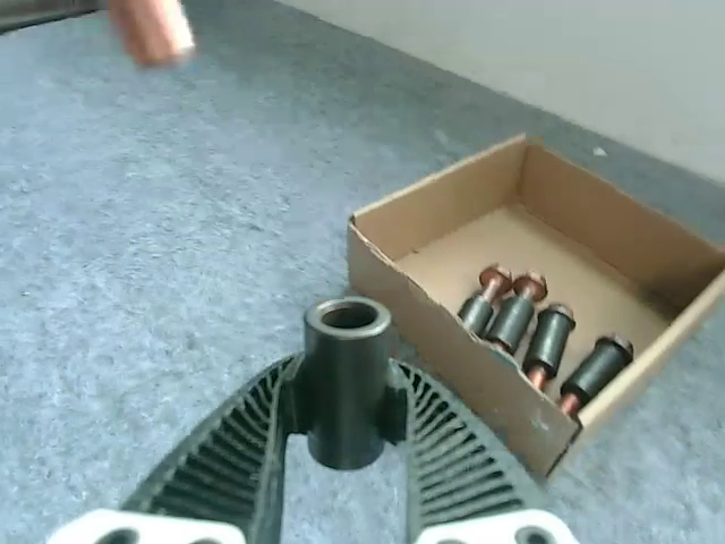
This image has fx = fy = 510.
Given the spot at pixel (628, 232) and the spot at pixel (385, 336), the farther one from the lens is the spot at pixel (628, 232).
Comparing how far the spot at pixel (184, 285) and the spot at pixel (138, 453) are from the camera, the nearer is the spot at pixel (138, 453).
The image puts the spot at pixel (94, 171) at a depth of 38 cm.
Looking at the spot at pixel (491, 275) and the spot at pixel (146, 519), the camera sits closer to the spot at pixel (146, 519).
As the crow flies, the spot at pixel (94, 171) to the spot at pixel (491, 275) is 30 cm.
